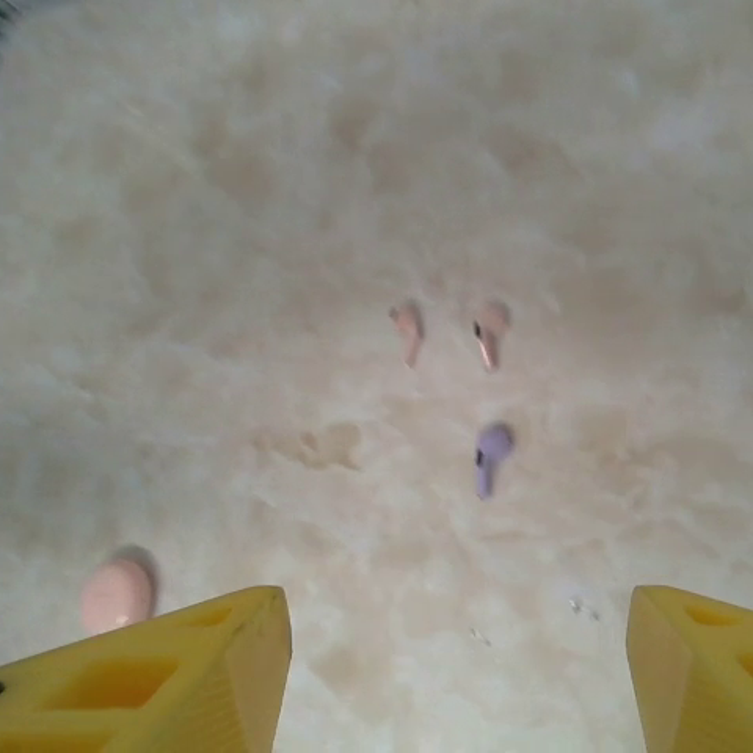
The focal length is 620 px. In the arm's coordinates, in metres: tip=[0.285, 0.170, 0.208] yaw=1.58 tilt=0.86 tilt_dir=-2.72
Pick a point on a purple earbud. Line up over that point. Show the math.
Purple earbud: pixel (490, 457)
Spot straight below the gripper: (649, 597)
Error right in the picture ≈ -0.068 m
Error up in the picture ≈ 0.065 m
Picture right, in the arm's axes = (cos(yaw), sin(yaw)) = (cos(1.58), sin(1.58)) = (-0.009, 1.000)
Picture up, in the arm's axes = (-sin(yaw), cos(yaw)) = (-1.000, -0.009)
Move = error right · picture right + error up · picture up = -0.068 · (-0.009, 1.000) + 0.065 · (-1.000, -0.009) = (-0.064, -0.069) m
Goal = tip + move = (0.285, 0.170) + (-0.064, -0.069) = (0.221, 0.101) m
Distance to move = √((-0.064)² + (-0.069)²) = 0.094 m
Lined up before the move (within 0.02 m)? 0.094 ≥ 0.02, so no
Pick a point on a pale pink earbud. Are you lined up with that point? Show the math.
Pale pink earbud: pixel (408, 333)
Spot straight below the gripper: (649, 597)
Error right in the picture ≈ -0.114 m
Error up in the picture ≈ 0.137 m
Picture right, in the arm's axes = (cos(yaw), sin(yaw)) = (cos(1.58), sin(1.58)) = (-0.009, 1.000)
Picture up, in the arm's axes = (-sin(yaw), cos(yaw)) = (-1.000, -0.009)
Move = error right · picture right + error up · picture up = -0.114 · (-0.009, 1.000) + 0.137 · (-1.000, -0.009) = (-0.136, -0.115) m
Goal = tip + move = (0.285, 0.170) + (-0.136, -0.115) = (0.149, 0.055) m
Distance to move = √((-0.136)² + (-0.115)²) = 0.178 m
Lined up (within 0.02 m)? 0.178 ≥ 0.02, so no
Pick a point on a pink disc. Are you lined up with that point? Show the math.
Pink disc: pixel (116, 593)
Spot straight below the gripper: (649, 597)
Error right in the picture ≈ -0.300 m
Error up in the picture ≈ 0.001 m
Picture right, in the arm's axes = (cos(yaw), sin(yaw)) = (cos(1.58), sin(1.58)) = (-0.009, 1.000)
Picture up, in the arm's axes = (-sin(yaw), cos(yaw)) = (-1.000, -0.009)
Move = error right · picture right + error up · picture up = -0.300 · (-0.009, 1.000) + 0.001 · (-1.000, -0.009) = (0.002, -0.300) m
Goal = tip + move = (0.285, 0.170) + (0.002, -0.300) = (0.287, -0.130) m
Distance to move = √(0.002² + (-0.300)²) = 0.300 m
Lined up (within 0.02 m)? 0.300 ≥ 0.02, so no
